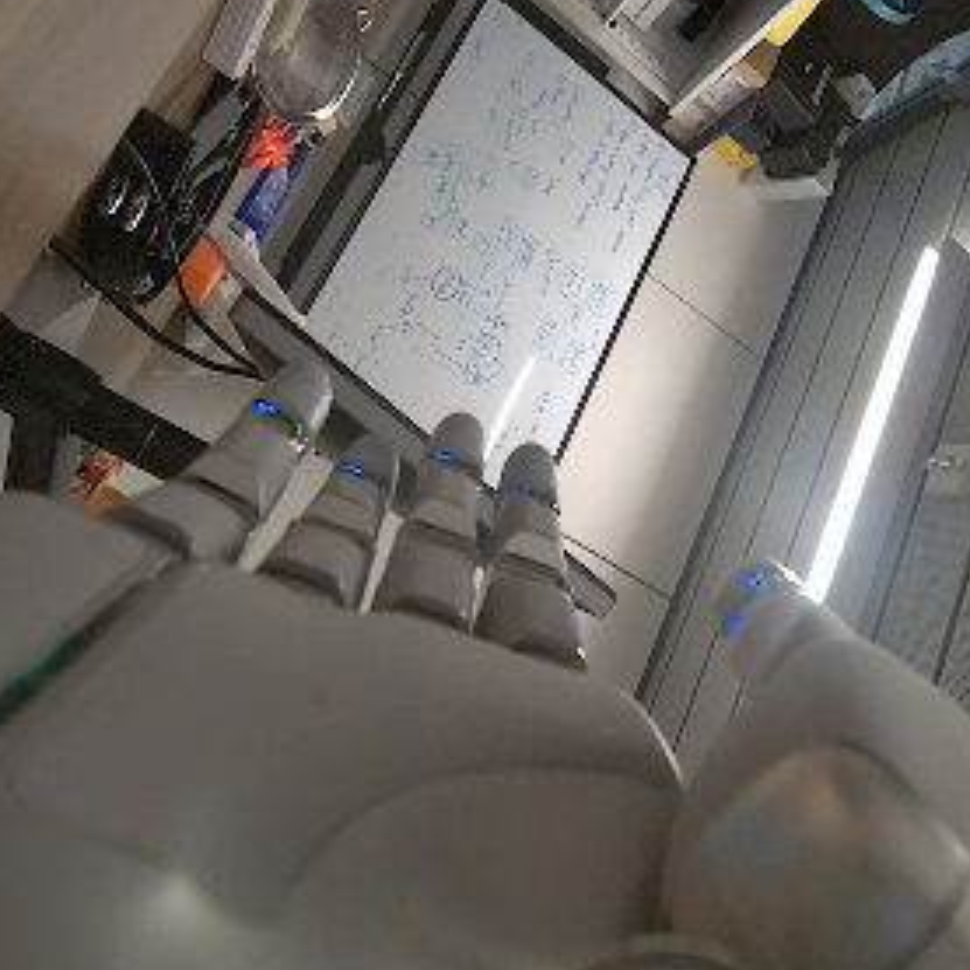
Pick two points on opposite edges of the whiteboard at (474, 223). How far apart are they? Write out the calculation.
Real size ≈ 72.0 cm
Edges: (385, 172), (621, 309)
Size in the image = √((621 - 385)² + (309 - 172)²) = 273 px
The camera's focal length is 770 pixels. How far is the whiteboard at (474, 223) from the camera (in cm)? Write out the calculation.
Depth = focal length × real size / size in the image = 770 × 72.0 / 273 = 203.1 cm
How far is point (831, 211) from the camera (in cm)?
270.8
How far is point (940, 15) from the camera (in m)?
2.099
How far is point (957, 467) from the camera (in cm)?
180.5
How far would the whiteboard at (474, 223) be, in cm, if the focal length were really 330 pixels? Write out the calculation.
Depth = focal length × real size / size in the image = 330 × 72.0 / 273 = 87.0 cm
